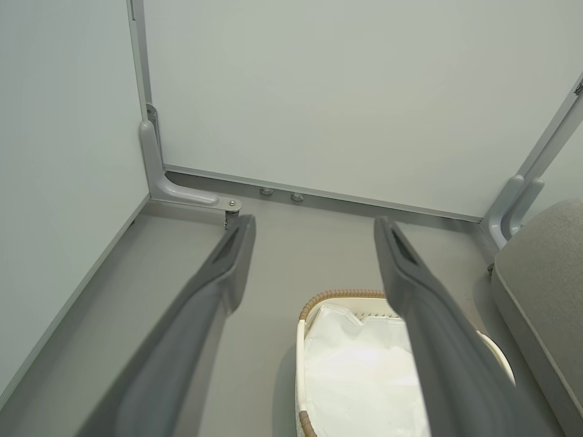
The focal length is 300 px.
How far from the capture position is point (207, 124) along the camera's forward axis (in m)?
0.717

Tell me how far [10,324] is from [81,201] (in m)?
0.184

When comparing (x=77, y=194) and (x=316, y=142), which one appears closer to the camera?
(x=77, y=194)

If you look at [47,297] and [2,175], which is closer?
[2,175]

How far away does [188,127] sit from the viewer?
2.373 feet

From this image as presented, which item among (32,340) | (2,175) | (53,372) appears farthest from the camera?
(53,372)

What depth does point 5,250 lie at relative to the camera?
0.334 m

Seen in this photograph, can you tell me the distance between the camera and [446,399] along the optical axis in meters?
0.055

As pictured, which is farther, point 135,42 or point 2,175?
point 135,42

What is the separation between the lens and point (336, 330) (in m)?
0.492

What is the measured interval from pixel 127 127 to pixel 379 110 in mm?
530

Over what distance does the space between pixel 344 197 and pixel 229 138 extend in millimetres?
349

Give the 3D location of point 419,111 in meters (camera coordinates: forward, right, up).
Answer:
(0.671, 0.301, 0.251)

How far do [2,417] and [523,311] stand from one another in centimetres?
87.1

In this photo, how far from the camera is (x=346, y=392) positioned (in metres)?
0.447

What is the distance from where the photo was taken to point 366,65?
0.613m

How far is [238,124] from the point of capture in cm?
71.3

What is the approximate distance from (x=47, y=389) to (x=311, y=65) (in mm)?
736

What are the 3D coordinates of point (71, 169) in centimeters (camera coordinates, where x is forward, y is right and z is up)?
(42.1, -31.1, 7.0)

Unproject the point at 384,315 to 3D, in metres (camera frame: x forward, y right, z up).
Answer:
(0.511, 0.162, -0.168)

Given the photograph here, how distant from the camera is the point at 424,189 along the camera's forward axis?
0.804 metres

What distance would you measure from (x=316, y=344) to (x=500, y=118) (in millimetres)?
666

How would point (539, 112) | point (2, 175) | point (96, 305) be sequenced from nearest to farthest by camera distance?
point (2, 175), point (96, 305), point (539, 112)
